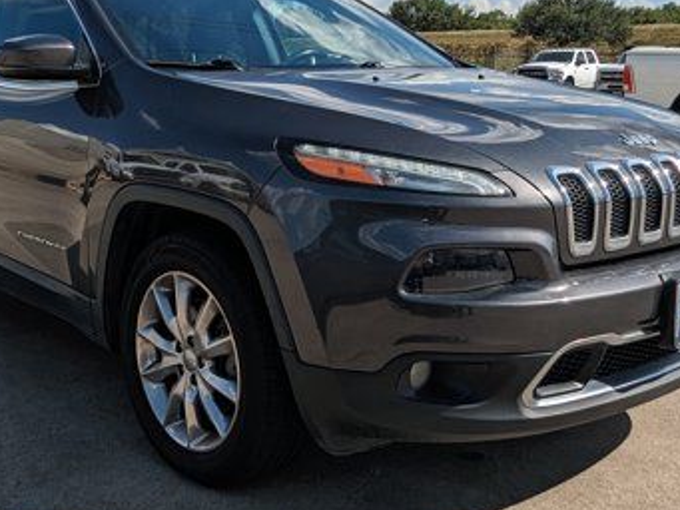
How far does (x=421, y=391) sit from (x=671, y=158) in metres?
1.09

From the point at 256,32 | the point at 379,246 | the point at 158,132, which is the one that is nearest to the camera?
the point at 379,246

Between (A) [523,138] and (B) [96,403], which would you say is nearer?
(A) [523,138]

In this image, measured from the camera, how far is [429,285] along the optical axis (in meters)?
2.56

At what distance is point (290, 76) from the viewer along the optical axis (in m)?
3.27

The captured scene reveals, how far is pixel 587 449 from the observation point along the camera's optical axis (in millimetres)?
3525

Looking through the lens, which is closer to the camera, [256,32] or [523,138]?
[523,138]

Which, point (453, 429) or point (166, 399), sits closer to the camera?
point (453, 429)

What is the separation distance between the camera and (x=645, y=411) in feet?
12.8

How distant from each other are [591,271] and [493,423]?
0.49m

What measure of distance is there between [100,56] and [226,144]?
83 centimetres

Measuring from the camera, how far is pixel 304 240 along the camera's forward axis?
104 inches

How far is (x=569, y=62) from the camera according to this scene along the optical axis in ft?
105

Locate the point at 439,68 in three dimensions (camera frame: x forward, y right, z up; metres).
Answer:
(4.01, 0.40, 0.76)

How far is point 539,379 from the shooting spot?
266 centimetres

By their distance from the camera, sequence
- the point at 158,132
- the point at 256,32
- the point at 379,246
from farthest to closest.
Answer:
the point at 256,32 > the point at 158,132 > the point at 379,246

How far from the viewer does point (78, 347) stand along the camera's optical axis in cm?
456

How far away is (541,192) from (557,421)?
2.01ft

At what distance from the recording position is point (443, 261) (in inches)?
101

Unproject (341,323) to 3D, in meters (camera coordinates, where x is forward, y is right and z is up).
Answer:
(2.61, 0.00, -0.18)

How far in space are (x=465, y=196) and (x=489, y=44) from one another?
50.5 meters

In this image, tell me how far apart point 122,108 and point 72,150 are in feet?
0.99

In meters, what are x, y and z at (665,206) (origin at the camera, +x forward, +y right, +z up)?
(2.93, 0.94, 0.14)
